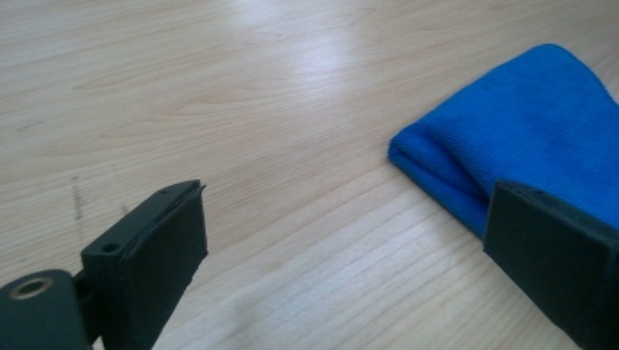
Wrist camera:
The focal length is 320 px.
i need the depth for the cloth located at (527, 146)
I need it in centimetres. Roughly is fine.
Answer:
16 cm
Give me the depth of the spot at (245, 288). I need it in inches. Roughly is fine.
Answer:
6 in
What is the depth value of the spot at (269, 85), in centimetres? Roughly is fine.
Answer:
22 cm
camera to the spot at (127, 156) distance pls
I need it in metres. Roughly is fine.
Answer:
0.18 m
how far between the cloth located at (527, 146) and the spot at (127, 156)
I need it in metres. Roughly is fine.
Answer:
0.22 m
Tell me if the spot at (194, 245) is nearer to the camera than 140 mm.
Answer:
yep
